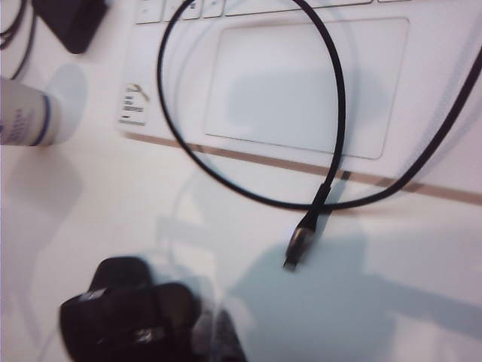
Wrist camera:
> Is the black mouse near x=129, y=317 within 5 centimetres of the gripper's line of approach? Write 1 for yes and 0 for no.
0
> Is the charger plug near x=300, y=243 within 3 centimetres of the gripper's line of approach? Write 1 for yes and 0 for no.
0
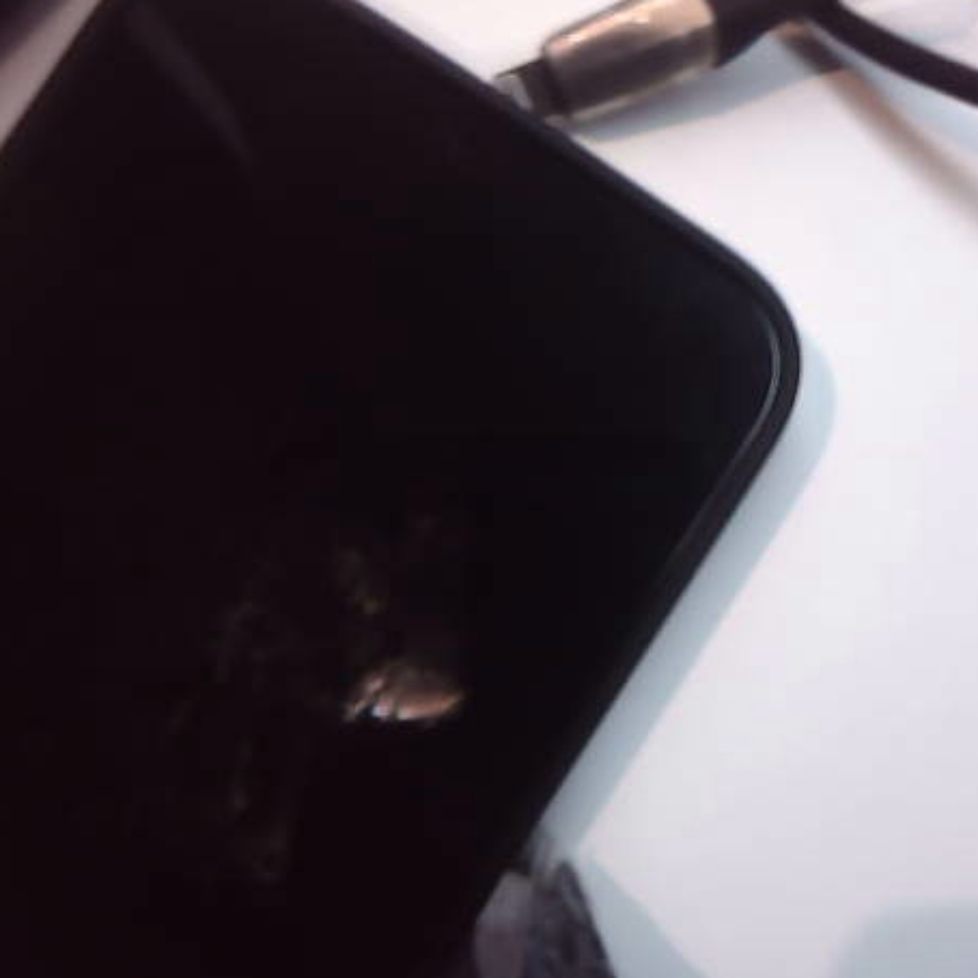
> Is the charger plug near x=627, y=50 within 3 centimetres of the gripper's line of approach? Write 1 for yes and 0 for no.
0
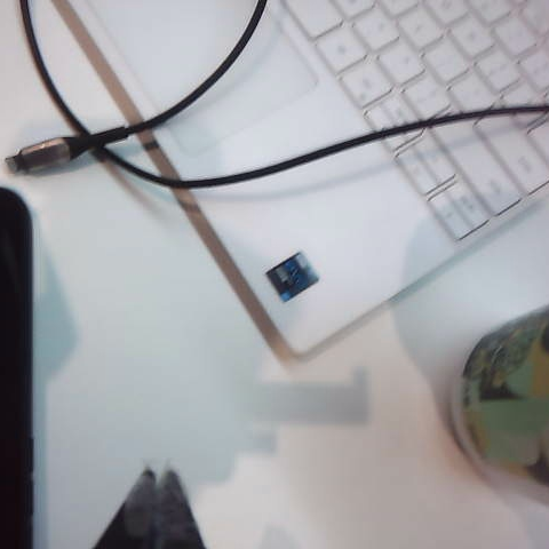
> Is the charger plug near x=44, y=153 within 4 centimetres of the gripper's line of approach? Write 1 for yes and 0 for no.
0
